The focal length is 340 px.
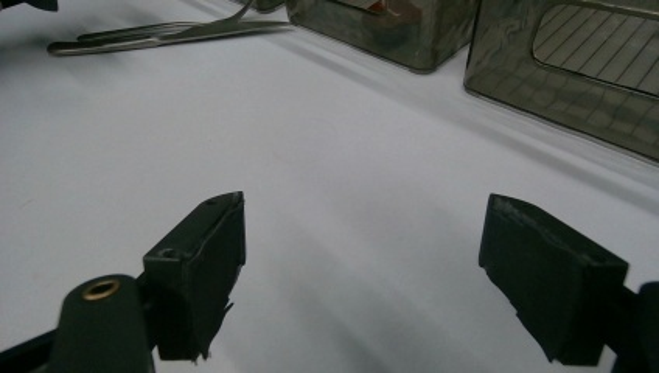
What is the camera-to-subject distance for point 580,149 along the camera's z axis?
0.167 metres

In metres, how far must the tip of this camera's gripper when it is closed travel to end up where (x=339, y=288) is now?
0.041

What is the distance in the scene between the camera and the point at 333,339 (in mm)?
123

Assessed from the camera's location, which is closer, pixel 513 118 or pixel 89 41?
pixel 513 118

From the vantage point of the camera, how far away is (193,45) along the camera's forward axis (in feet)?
0.959

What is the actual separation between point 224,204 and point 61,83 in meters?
0.292

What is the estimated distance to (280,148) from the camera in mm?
192

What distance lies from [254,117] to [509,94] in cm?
15.3

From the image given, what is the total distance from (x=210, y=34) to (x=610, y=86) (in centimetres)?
28.3

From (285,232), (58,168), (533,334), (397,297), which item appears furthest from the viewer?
(58,168)

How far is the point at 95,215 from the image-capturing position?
0.592ft

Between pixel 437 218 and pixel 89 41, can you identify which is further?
pixel 89 41

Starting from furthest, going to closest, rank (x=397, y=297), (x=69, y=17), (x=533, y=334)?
(x=69, y=17)
(x=397, y=297)
(x=533, y=334)

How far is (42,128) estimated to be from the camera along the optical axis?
0.792ft

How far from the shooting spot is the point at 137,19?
34.9 centimetres

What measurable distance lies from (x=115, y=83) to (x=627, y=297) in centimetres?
32.3

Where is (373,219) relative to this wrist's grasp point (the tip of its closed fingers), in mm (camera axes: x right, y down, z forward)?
(11, 9, 41)

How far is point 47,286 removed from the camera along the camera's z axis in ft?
0.511

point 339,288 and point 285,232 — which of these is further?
point 285,232

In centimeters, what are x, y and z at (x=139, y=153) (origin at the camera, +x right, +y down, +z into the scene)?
(-11.8, -2.1, 20.9)

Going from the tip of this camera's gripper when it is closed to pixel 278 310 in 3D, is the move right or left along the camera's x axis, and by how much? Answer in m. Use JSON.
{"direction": "left", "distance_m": 0.029}

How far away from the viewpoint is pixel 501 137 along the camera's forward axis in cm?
17.6

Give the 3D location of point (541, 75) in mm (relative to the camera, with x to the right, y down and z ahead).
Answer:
(111, -58, 175)

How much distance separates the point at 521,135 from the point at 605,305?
0.131m

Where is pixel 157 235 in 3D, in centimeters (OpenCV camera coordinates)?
(-8.4, 2.4, 16.5)

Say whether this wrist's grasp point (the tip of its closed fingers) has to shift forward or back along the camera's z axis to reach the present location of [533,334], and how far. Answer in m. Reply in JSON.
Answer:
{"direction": "back", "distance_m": 0.036}

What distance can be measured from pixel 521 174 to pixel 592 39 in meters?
0.101
